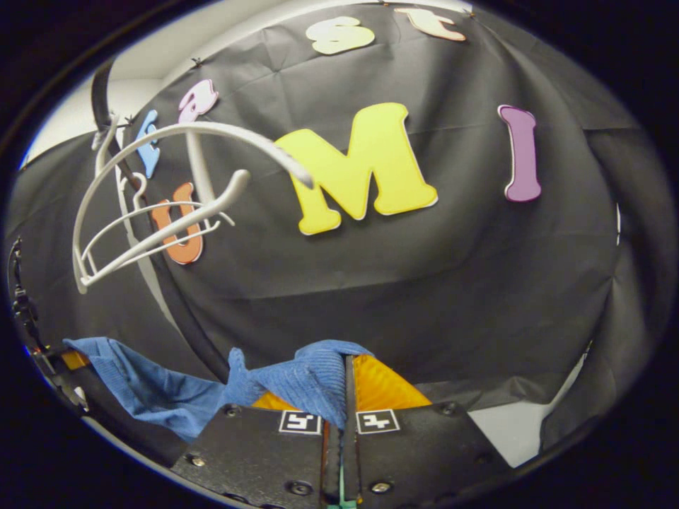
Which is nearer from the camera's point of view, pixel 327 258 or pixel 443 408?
pixel 443 408

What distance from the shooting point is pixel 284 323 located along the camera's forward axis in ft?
2.255

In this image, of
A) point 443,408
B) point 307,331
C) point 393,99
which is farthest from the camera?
point 307,331

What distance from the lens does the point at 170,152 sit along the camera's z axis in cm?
59.1

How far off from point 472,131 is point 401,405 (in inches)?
22.77

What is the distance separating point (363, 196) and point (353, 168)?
0.257 ft

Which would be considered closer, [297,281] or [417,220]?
[417,220]

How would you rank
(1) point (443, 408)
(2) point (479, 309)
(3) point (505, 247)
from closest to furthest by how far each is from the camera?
1. (1) point (443, 408)
2. (3) point (505, 247)
3. (2) point (479, 309)

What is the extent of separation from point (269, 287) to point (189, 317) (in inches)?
21.19

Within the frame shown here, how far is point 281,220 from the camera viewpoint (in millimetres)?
590

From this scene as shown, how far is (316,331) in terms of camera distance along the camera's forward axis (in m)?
0.673

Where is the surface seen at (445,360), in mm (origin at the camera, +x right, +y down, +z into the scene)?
(387, 431, 668)

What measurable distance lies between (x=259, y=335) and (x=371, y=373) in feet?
2.468

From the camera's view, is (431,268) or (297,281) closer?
(431,268)

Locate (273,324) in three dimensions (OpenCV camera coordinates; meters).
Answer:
(-0.221, 0.263, 0.699)

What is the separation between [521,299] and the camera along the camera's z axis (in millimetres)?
528

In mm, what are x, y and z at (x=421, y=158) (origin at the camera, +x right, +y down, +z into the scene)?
(185, -248, 447)

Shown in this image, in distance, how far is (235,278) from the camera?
2.231 feet

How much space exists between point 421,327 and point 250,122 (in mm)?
863

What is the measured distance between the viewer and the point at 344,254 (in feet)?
1.889

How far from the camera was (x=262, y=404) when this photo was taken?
72 millimetres

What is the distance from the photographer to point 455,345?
2.083ft

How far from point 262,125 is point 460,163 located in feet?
1.749
